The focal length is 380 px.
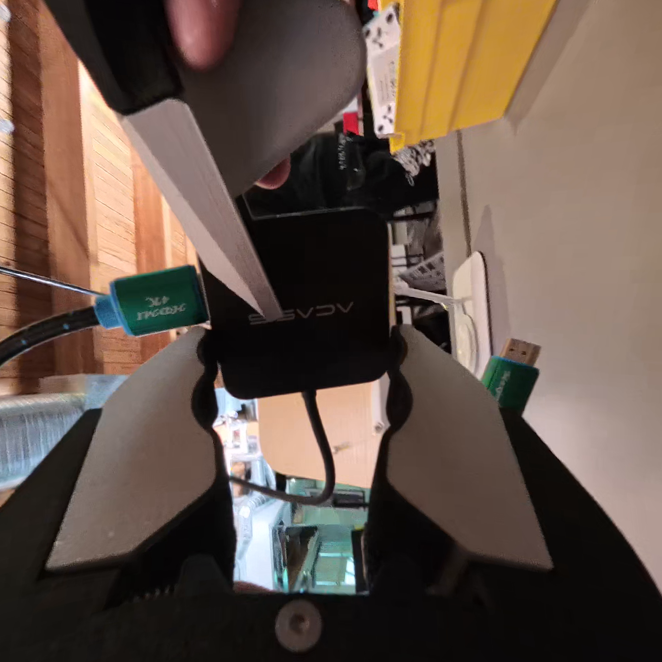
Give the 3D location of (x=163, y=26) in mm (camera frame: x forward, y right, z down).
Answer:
(77, -33, -59)

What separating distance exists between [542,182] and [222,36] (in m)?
0.298

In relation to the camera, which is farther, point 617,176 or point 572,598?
point 617,176

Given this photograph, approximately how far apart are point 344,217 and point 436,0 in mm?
221

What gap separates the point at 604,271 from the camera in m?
0.238

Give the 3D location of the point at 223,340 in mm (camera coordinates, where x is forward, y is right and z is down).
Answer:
(127, -37, 4)

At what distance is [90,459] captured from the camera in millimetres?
72

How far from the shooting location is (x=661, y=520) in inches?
7.73

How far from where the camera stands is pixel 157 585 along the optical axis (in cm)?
6.0

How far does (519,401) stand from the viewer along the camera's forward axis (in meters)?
0.145

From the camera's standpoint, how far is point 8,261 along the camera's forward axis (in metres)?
2.812

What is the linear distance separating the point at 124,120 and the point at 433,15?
0.862ft

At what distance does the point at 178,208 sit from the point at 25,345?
7.3 centimetres

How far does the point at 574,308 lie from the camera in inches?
10.69

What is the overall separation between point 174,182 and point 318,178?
1.787m

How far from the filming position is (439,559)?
0.063 meters

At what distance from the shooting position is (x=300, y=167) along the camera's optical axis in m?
1.758

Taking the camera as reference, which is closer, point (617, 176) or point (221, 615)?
point (221, 615)

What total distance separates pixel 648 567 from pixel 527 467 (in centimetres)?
20.8

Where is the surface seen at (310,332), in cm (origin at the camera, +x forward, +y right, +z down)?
(13.0, -0.7, 0.1)
